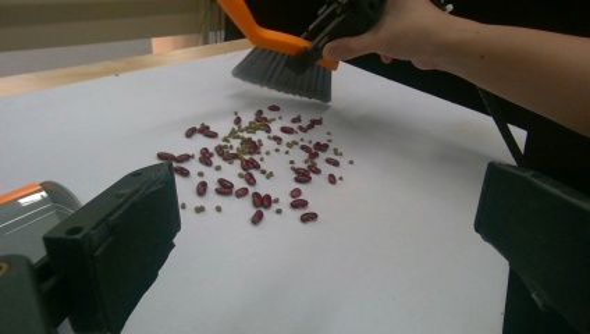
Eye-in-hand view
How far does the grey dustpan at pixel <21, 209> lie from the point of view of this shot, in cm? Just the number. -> 20.6
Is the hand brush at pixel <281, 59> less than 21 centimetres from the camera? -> nope
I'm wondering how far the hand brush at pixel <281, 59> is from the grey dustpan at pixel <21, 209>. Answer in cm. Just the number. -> 30.8
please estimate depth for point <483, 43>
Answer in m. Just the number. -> 0.295
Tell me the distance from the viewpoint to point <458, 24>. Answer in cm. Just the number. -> 30.2
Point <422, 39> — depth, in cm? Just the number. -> 30.6
